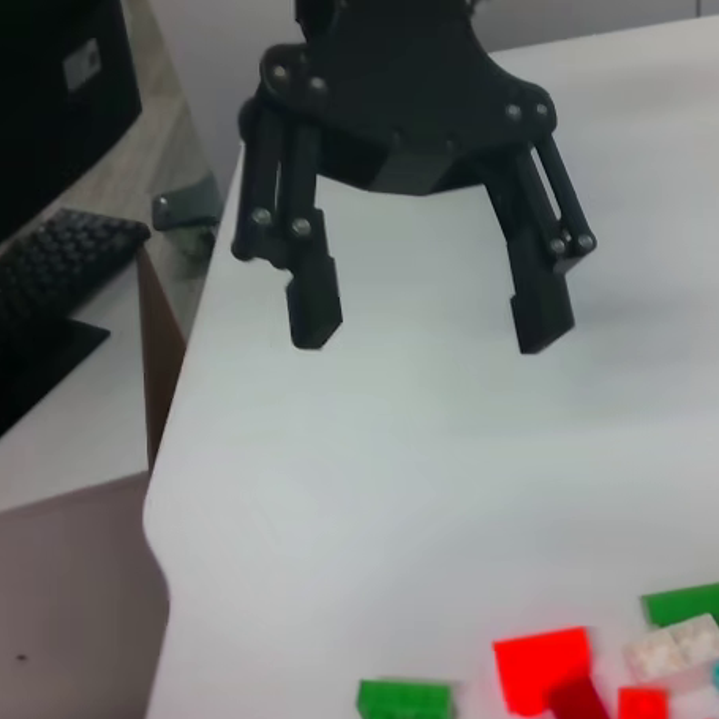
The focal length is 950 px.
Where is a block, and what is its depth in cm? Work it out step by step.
Location: (629, 696)
Edges: (618, 718), (667, 718)
Apparent size = 667 - 618 = 49 px
Real size ≈ 1.5 cm
Distance from the camera = focal length * real size / apparent size = 950 * 1.5 / 49 = 29.1 cm
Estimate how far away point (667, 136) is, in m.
0.546
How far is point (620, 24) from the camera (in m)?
0.695
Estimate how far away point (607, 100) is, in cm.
58.6
